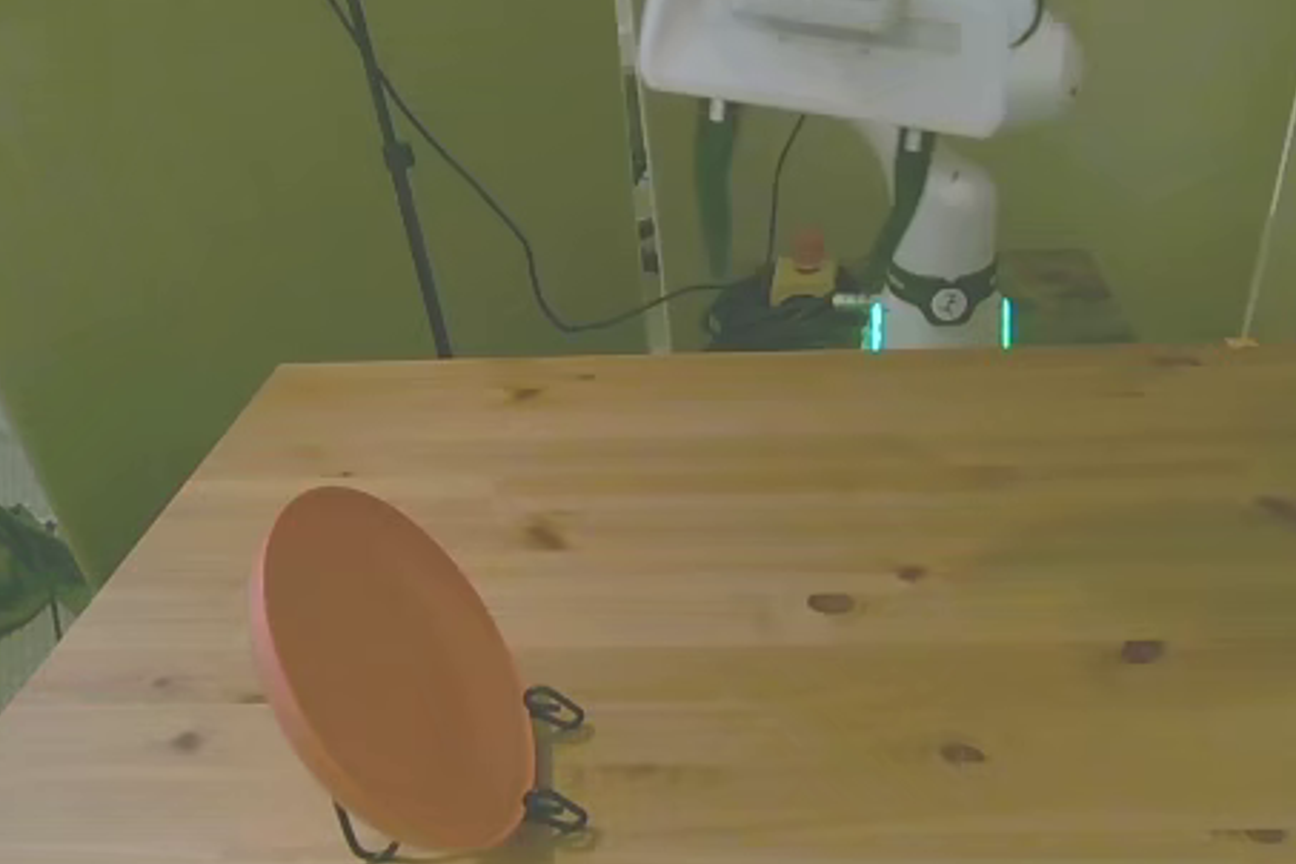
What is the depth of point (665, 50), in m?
0.60
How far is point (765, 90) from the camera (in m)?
0.60
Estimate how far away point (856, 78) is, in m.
0.59
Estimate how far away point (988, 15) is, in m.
0.57
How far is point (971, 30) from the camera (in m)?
0.57
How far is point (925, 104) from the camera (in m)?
0.58
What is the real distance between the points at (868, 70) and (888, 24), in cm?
2.5
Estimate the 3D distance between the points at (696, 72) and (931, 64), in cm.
12.5
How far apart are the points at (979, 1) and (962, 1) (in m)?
0.009
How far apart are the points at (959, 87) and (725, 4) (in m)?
0.13
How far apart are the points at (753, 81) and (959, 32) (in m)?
0.11
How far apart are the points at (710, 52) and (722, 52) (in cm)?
0.6
